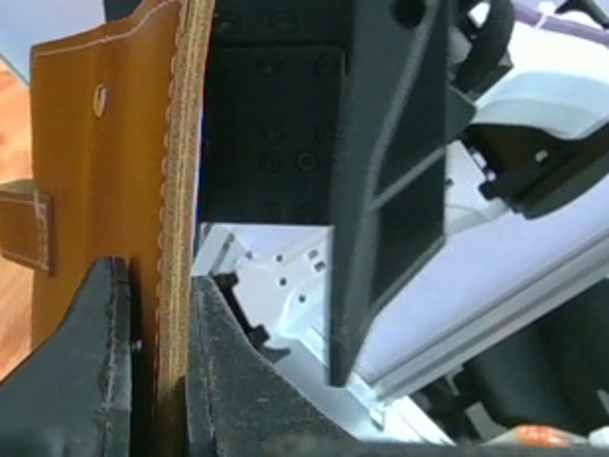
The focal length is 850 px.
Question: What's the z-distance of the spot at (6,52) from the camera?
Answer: 92.9 centimeters

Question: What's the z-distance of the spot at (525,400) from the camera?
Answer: 250.9 centimeters

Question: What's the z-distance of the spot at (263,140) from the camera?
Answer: 22.7 centimeters

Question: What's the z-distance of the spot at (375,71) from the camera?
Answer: 18.7 centimeters

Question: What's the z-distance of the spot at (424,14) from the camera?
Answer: 18.9 centimeters

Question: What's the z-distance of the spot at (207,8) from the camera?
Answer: 11.3 centimeters

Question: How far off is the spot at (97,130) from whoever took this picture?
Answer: 15.4 centimeters

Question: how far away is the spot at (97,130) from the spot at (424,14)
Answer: 7.8 centimeters

